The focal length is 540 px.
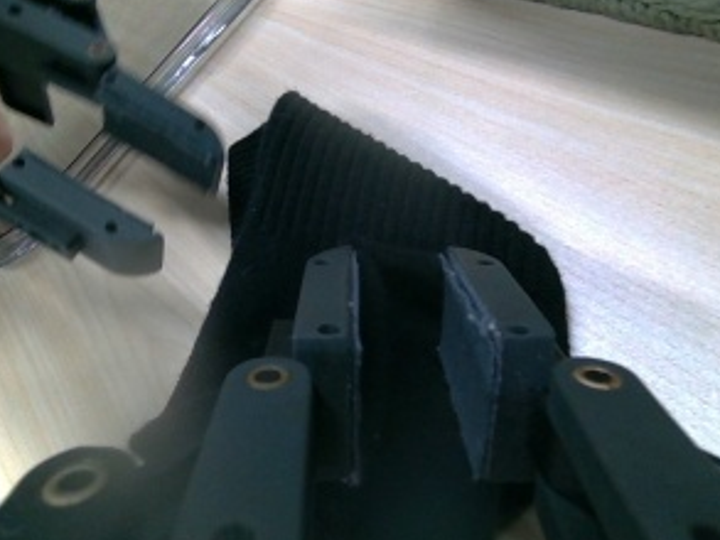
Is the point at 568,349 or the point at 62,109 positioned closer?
the point at 568,349

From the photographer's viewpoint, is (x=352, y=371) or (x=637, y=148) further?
(x=637, y=148)

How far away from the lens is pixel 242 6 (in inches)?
9.01

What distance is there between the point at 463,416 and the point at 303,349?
2.8 centimetres

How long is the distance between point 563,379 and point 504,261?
0.156 ft

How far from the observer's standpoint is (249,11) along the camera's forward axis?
9.05 inches

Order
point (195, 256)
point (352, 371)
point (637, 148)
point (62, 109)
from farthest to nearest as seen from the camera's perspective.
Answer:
point (62, 109), point (195, 256), point (637, 148), point (352, 371)

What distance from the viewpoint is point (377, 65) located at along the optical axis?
0.595ft

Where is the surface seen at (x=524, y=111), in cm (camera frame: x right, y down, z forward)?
(4.6, -4.4, 14.8)

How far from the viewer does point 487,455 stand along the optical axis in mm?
74

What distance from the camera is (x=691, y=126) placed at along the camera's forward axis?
127 mm

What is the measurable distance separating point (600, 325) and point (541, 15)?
0.10 m

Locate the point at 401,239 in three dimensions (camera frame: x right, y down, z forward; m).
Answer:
(0.009, -0.007, 0.116)

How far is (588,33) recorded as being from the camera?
15.0 cm

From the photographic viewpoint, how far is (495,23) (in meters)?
0.17

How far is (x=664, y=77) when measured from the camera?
5.30 inches

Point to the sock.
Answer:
(325,200)

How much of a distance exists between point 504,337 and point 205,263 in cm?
12.6
